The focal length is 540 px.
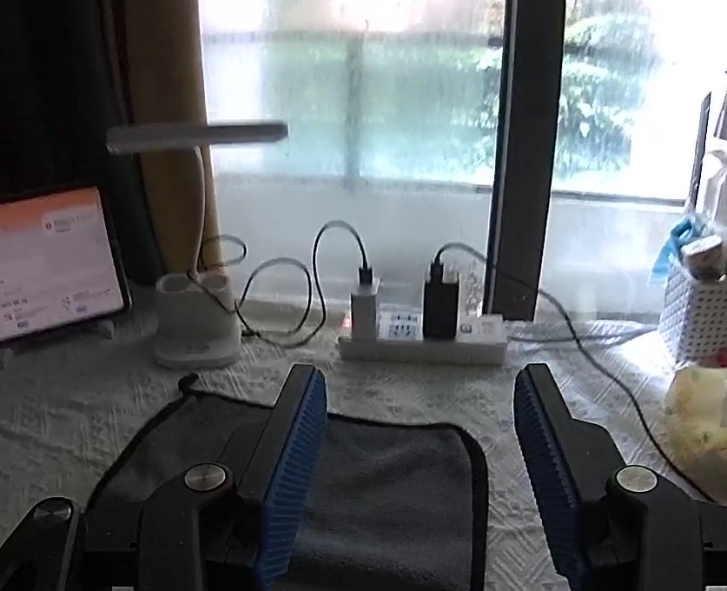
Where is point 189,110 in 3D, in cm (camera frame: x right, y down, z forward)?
(-20.8, -21.0, 57.9)

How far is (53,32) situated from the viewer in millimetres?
538

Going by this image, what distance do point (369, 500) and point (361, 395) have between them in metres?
0.154

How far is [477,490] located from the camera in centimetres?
40.6

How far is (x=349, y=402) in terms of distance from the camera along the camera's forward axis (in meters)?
0.531

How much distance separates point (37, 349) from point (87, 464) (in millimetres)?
226

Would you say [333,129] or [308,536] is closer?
[308,536]

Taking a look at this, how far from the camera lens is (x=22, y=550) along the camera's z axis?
62 mm

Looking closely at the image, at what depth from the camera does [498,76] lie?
0.664 metres

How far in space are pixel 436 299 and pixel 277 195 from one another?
1.027 ft

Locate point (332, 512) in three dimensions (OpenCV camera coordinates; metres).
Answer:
(-0.027, 0.167, 0.388)

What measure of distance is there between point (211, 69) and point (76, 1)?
0.769 ft

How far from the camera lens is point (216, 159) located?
742mm

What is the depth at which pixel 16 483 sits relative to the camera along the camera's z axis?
0.380 meters

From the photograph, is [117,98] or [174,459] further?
[117,98]

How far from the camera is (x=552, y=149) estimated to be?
0.652 meters

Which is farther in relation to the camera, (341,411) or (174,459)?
(341,411)
